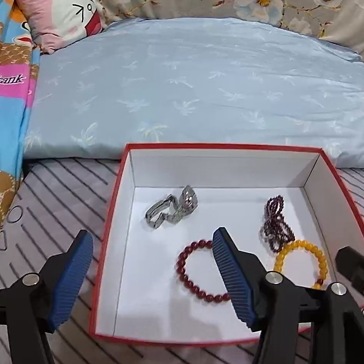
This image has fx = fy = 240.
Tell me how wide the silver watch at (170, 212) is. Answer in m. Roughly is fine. 0.03 m.
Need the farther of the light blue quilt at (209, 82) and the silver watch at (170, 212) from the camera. The light blue quilt.
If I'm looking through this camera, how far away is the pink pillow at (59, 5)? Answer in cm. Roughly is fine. 58 cm.
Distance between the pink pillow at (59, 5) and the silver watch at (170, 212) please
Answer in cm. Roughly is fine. 73 cm.
